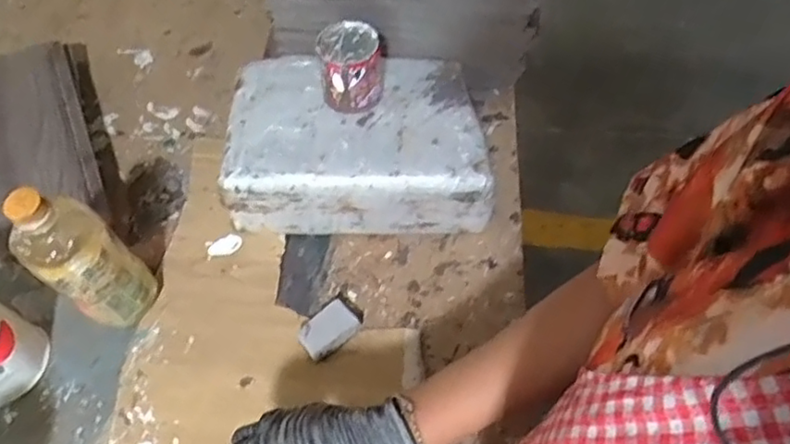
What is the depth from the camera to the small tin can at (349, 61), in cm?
67.9
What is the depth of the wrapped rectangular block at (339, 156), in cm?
72.5
